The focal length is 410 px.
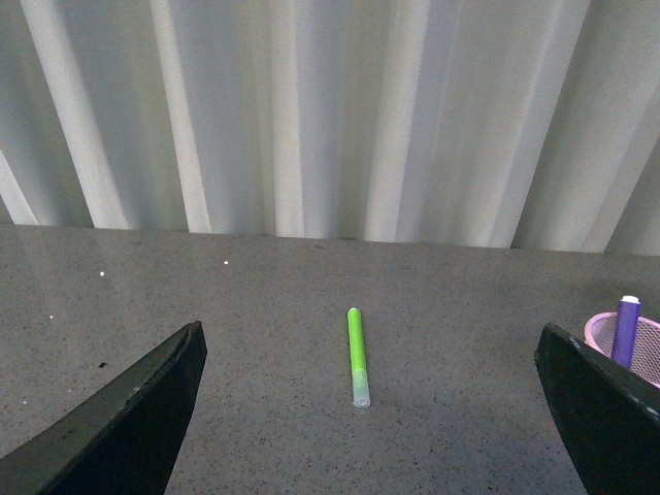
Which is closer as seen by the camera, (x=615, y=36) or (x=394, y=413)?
(x=394, y=413)

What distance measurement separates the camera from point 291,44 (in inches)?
19.96

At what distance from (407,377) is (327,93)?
383 mm

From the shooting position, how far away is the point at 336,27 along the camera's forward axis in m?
0.522

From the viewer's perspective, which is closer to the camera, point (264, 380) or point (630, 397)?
point (630, 397)

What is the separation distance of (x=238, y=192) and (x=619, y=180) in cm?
58.4

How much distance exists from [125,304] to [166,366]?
49.4 cm

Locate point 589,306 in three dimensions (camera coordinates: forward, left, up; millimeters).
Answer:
(552, -351, -72)

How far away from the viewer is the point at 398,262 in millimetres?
629

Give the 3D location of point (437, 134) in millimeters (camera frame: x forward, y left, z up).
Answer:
(601, -158, 174)

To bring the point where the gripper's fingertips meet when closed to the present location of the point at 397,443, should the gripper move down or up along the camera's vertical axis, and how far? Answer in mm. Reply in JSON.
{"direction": "down", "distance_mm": 150}

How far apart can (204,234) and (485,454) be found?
512mm

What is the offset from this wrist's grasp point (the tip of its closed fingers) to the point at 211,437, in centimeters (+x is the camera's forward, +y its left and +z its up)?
(26.4, 11.4, -14.3)

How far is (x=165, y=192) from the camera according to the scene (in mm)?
684

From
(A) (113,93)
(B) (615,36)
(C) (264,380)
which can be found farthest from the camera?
(A) (113,93)

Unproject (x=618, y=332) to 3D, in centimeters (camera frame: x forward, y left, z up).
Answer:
(37.7, -26.6, -7.3)

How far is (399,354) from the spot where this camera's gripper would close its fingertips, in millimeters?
380

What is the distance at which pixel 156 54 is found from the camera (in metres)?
0.554

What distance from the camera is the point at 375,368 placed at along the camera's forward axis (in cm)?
44.4

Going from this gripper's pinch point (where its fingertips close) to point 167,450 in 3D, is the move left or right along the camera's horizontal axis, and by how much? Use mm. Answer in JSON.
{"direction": "left", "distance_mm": 42}

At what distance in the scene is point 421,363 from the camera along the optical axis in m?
0.452

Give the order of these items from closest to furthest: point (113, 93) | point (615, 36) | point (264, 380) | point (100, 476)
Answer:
1. point (100, 476)
2. point (264, 380)
3. point (615, 36)
4. point (113, 93)

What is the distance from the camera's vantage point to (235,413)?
389 mm

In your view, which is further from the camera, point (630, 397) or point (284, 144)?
point (284, 144)

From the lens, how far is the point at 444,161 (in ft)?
2.080

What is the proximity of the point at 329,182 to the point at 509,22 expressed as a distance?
0.316 metres

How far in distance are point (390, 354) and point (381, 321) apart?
0.184 feet
